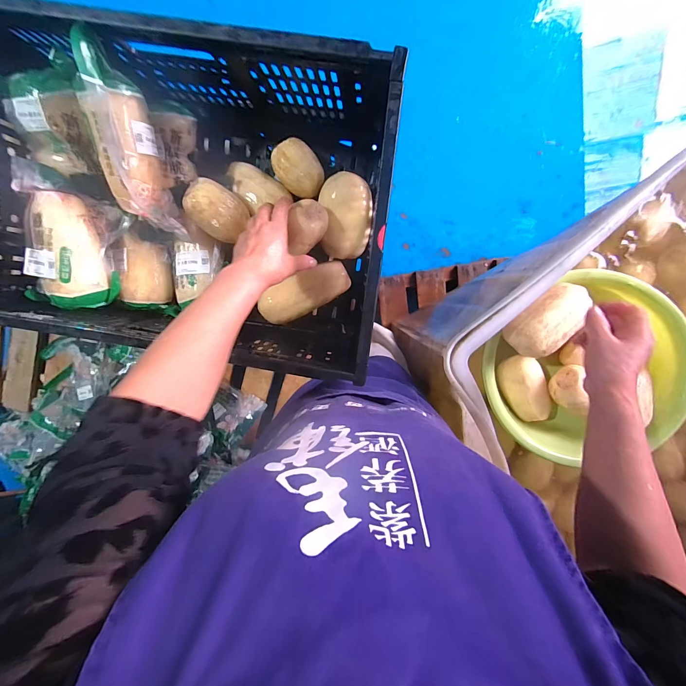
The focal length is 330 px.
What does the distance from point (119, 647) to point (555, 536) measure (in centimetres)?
25.1

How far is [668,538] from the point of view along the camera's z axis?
0.32 metres

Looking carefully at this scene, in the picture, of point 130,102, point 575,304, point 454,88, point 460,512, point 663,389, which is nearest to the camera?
point 460,512

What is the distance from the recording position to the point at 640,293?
1.935 feet

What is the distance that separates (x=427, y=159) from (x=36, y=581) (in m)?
1.37

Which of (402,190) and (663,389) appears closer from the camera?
(663,389)

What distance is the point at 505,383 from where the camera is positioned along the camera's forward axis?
66.0 centimetres

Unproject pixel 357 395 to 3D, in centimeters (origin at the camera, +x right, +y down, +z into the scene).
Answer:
(2.1, 7.4, 45.6)

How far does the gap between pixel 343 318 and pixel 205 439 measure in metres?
0.81

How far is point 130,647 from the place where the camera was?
0.15 m

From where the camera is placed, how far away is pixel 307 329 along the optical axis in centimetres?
68.4

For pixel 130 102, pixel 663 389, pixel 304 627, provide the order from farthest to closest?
1. pixel 663 389
2. pixel 130 102
3. pixel 304 627

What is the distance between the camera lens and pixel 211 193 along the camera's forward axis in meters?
0.52

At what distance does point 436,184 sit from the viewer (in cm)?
119.5

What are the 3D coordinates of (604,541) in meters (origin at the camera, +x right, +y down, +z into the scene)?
(0.283, 0.215, 0.352)

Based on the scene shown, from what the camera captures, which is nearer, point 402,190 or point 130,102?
point 130,102

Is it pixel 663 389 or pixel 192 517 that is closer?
pixel 192 517

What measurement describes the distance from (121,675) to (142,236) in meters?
0.60

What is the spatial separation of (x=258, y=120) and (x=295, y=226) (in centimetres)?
26.6

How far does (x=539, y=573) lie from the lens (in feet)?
0.60

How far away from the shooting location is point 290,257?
0.46m

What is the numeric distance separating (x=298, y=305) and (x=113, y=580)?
457 millimetres

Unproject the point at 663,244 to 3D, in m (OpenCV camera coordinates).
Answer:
(0.633, -0.195, 0.644)
